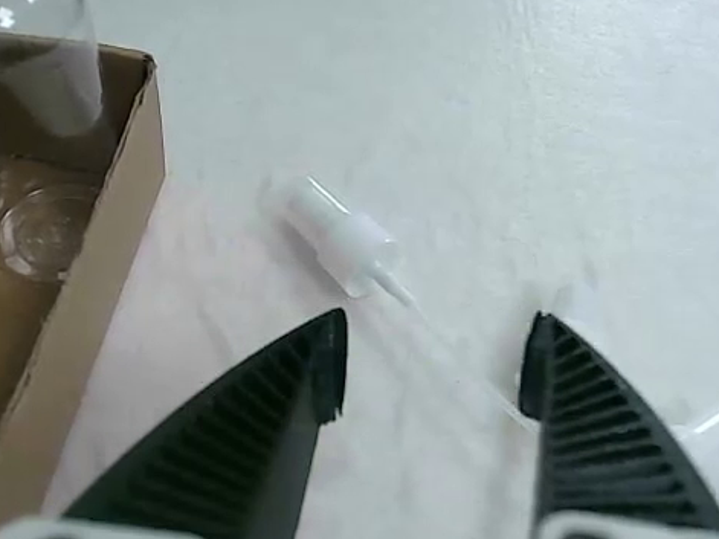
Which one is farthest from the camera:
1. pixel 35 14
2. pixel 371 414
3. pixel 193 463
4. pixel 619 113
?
pixel 619 113

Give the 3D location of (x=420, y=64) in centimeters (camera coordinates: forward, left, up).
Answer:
(29.7, -2.7, 8.9)

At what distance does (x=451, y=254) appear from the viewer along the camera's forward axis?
0.793 ft

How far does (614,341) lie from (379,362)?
0.263ft

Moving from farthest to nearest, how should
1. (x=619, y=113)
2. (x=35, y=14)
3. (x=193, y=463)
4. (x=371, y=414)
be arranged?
(x=619, y=113) → (x=371, y=414) → (x=35, y=14) → (x=193, y=463)

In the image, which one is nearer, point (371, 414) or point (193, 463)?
point (193, 463)

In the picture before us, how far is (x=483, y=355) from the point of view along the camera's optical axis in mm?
221

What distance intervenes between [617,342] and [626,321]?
0.01m

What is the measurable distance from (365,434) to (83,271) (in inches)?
3.50

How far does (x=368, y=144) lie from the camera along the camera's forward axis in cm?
26.5

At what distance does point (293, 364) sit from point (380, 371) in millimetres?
96

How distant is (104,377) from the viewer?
0.656ft

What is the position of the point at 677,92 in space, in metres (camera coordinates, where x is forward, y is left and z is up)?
(0.311, -0.144, 0.080)

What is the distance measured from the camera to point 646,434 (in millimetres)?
99

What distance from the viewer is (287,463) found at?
0.345ft

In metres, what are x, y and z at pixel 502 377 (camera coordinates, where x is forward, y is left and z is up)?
(0.218, -0.045, -0.034)

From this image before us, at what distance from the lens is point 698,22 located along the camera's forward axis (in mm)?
345

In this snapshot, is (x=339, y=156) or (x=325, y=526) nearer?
(x=325, y=526)

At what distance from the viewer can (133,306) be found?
213 mm

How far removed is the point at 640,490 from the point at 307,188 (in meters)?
0.17

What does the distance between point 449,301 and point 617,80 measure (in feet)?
0.50

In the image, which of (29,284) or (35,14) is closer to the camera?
(35,14)

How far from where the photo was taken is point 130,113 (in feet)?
0.67
